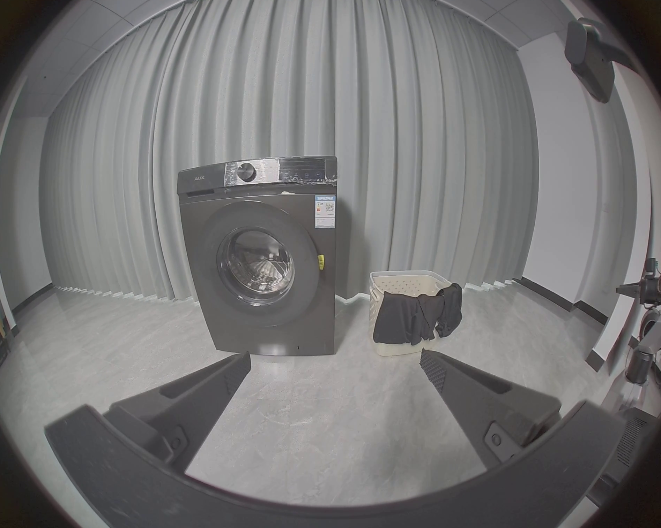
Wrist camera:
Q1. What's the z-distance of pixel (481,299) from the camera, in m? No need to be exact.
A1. 1.25 m.

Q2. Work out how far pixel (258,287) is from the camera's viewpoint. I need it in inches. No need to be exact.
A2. 30 in.

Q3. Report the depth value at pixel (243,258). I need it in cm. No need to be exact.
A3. 72 cm.

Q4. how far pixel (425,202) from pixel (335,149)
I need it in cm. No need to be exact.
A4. 72 cm.

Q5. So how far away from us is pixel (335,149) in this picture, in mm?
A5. 1041 mm.

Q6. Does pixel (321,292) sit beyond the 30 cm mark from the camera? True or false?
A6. True.

